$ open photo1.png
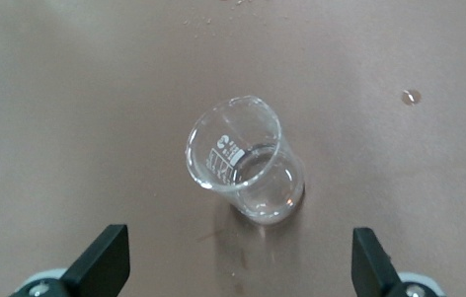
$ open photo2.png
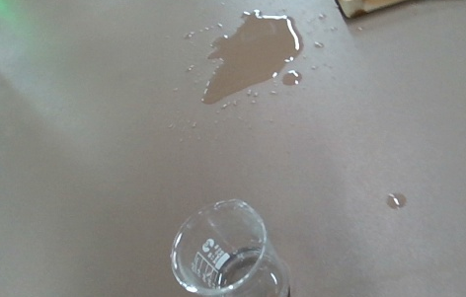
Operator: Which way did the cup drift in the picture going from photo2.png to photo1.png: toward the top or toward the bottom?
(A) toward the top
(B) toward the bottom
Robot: A
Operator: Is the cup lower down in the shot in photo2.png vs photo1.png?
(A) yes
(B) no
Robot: A
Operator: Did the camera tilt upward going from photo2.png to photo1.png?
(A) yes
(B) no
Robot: B
